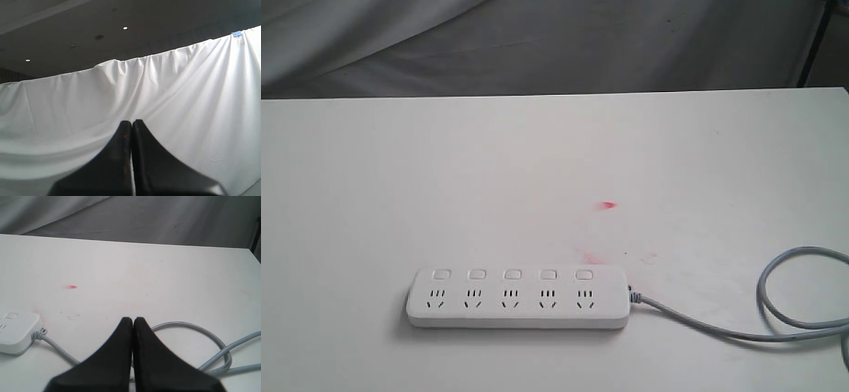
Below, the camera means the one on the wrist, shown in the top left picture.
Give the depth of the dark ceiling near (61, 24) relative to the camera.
237.5 cm from the camera.
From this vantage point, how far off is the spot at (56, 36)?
The camera is 258.8 cm from the spot at (56, 36).
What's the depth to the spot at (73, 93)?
That's 67.8 cm.
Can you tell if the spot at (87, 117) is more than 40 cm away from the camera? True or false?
true
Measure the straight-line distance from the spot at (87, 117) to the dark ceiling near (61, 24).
~203.3 cm
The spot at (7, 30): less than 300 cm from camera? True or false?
true
